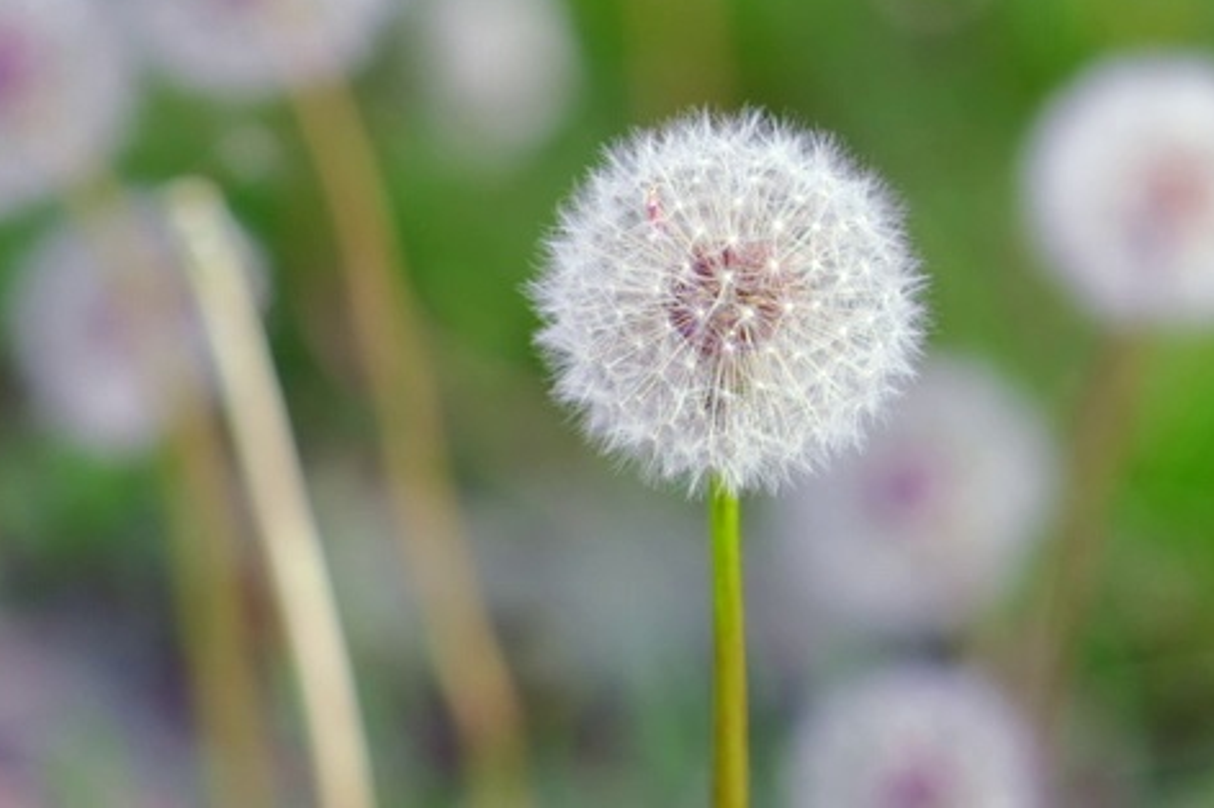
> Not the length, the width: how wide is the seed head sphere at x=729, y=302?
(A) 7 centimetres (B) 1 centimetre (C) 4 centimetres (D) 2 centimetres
(C) 4 centimetres
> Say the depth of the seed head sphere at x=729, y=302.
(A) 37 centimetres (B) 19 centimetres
(A) 37 centimetres
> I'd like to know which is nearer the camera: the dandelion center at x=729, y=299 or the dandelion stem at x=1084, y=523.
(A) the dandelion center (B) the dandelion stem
(A) the dandelion center
